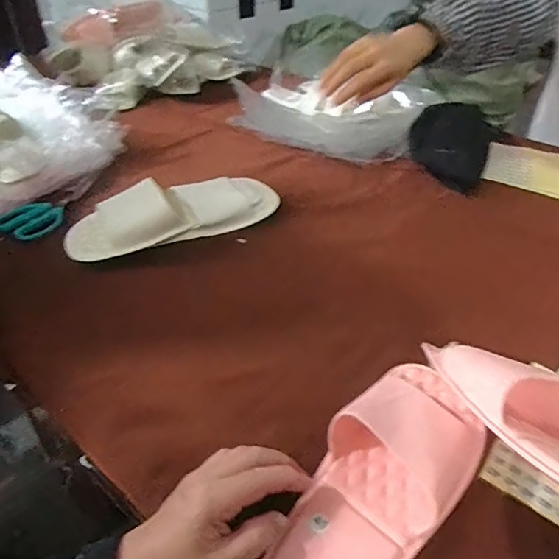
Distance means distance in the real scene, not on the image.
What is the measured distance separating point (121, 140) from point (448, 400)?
72.0cm

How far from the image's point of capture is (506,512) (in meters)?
0.371

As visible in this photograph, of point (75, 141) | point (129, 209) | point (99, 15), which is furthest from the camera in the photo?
point (99, 15)

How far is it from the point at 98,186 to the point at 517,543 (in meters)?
0.745

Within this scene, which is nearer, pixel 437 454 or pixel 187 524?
pixel 187 524

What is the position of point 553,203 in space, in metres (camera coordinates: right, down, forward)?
(0.442, -0.122, 0.748)

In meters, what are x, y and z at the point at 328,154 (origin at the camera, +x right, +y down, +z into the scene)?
(0.091, -0.234, 0.865)

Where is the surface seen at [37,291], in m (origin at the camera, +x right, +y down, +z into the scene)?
(-0.324, 0.016, 0.622)

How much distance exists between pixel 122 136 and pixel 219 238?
1.156 feet

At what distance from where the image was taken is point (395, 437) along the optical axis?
14.12 inches

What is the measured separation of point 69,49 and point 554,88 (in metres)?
1.037

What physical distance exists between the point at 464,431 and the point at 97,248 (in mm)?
482

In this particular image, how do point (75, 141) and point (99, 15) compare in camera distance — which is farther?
point (99, 15)

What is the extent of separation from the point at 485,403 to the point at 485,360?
0.042 meters

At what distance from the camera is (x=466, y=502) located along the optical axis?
1.230 feet

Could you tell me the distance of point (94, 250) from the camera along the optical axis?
60.9 centimetres

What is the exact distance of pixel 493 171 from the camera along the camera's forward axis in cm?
79.9

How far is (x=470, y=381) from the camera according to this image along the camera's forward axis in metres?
0.366

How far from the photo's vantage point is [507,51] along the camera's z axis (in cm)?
85.1

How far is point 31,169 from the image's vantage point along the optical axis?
78.8cm

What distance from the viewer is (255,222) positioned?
69.4cm

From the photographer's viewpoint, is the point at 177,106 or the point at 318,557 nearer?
the point at 318,557

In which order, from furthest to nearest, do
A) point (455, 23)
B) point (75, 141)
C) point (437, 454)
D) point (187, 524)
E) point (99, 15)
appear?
point (99, 15) > point (75, 141) > point (455, 23) > point (437, 454) > point (187, 524)
